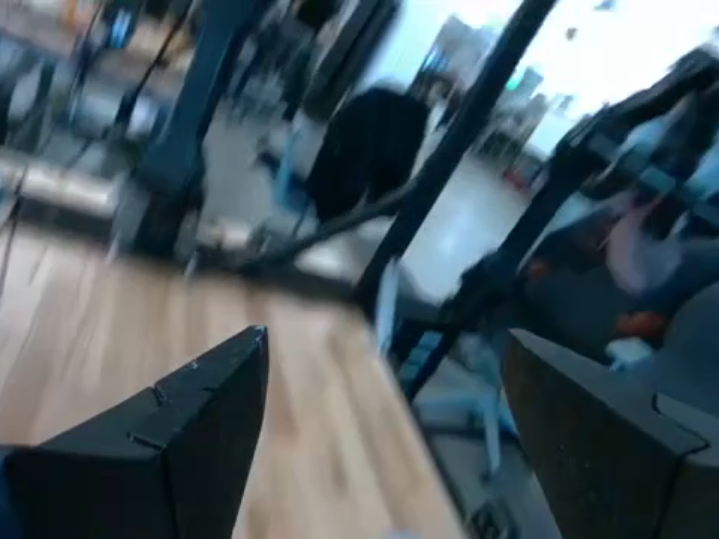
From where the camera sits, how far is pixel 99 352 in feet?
1.70

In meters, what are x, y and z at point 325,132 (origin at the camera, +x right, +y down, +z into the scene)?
(-0.159, -0.641, 2.274)

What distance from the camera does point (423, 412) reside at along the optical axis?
231.5 cm

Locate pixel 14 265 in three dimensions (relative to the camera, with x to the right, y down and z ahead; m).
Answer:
(-0.414, -0.004, 0.563)

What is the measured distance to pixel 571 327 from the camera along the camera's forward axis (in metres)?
2.15

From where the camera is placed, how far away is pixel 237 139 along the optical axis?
2554 mm

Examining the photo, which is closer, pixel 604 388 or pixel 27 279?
pixel 604 388

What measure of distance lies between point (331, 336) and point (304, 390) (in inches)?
5.96

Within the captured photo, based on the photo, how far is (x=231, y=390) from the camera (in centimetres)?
7.9

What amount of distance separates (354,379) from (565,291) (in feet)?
5.73

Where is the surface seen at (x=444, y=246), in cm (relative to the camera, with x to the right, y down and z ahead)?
(63.6, -17.4, 369.9)

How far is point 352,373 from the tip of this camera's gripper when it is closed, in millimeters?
623

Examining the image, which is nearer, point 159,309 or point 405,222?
point 159,309

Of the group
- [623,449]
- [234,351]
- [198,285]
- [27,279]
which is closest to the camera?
[623,449]

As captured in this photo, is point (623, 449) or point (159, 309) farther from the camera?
point (159, 309)

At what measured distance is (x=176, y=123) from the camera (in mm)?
626

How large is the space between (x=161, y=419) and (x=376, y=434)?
59.8cm

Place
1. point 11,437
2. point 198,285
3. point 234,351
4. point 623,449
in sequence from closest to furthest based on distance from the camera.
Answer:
point 623,449
point 234,351
point 11,437
point 198,285

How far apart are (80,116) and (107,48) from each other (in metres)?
1.17

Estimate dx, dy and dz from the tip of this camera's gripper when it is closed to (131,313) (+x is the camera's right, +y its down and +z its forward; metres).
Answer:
(-0.292, 0.035, 0.484)

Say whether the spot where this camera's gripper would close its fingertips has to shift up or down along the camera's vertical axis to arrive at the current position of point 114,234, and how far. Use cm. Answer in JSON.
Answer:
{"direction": "up", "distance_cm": 7.0}

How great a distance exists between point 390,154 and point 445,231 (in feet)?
5.10

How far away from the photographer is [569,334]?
7.069 ft

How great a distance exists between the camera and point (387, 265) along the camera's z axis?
2.778 ft

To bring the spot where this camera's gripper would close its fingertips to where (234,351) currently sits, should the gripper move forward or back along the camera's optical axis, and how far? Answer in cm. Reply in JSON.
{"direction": "back", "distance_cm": 2.0}

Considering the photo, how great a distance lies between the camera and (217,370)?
3.18 inches

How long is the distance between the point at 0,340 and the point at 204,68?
38.4 centimetres
